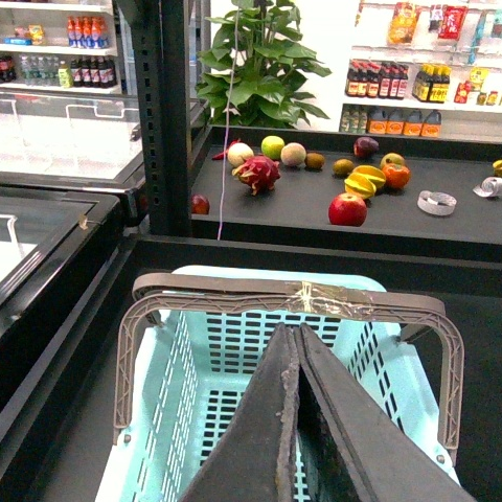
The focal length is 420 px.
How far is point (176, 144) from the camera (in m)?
0.83
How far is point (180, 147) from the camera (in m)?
0.83
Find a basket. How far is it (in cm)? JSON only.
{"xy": [196, 365], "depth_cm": 65.0}
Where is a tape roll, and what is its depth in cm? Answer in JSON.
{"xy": [435, 203], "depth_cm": 121.7}
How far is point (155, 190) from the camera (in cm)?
86.4
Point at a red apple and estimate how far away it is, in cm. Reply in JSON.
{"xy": [346, 211], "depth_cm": 107.3}
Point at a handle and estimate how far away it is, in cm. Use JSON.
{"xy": [156, 292], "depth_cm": 37.2}
